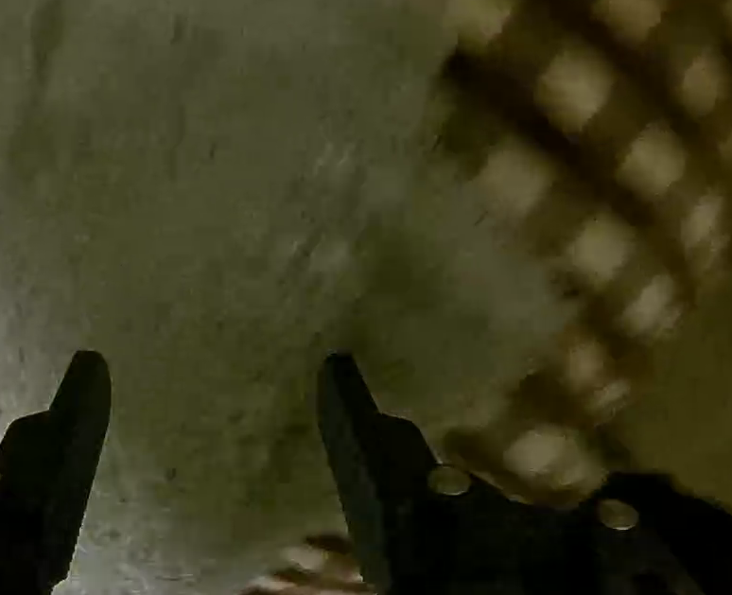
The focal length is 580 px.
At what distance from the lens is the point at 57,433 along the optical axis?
0.091 metres

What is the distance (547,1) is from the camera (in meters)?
0.141

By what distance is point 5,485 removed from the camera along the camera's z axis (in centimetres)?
7.1

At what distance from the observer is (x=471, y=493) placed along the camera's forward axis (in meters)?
0.082

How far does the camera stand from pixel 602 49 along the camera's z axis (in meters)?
0.142

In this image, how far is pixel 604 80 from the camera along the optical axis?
0.473ft

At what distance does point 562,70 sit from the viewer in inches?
5.74

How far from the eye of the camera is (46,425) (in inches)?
3.62
